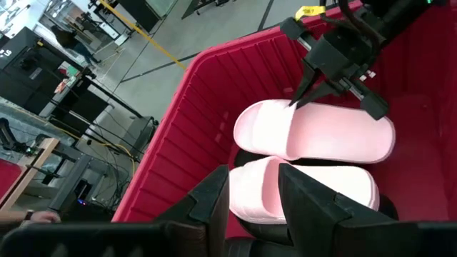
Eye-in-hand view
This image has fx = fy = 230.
the pink slide @ (x=323, y=131) aperture needed ... 9.1 cm
depth to the bin @ (x=246, y=71) ... 46.5 cm
the pink slide @ (x=323, y=131) distance from lens ... 37.2 cm
the pink slide @ (x=323, y=131) estimated length ... 26.1 cm
